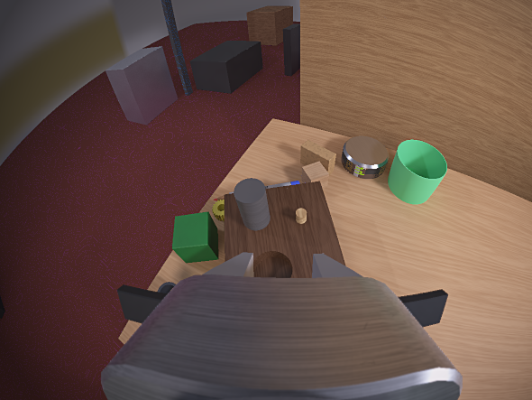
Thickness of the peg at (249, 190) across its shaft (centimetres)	3.2 centimeters
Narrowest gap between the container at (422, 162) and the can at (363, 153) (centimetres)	0.9 centimeters
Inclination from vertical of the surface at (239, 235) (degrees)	90°
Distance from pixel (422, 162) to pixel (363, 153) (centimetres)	11.8 centimeters
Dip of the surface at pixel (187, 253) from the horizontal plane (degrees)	90°
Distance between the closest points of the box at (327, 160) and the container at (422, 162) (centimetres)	9.8 centimeters
